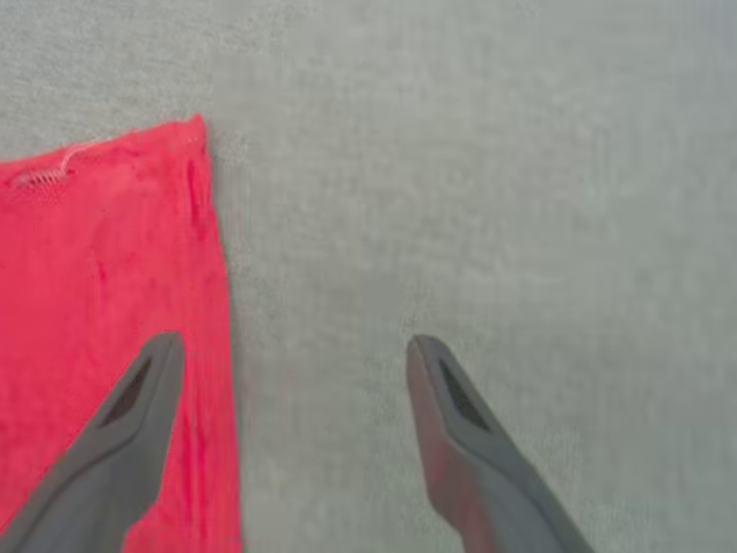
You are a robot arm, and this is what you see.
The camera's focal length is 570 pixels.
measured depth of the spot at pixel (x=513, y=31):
27.5 cm.
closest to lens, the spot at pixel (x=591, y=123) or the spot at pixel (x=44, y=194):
The spot at pixel (x=44, y=194).
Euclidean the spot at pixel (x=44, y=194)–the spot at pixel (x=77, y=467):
17.9 cm.
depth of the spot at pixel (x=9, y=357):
18.7 cm.
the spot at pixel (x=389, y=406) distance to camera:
21.1 cm.
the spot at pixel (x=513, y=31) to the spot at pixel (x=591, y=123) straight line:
5.7 cm.
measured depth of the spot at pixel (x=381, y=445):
20.7 cm.
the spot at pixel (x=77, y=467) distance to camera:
7.0 cm.
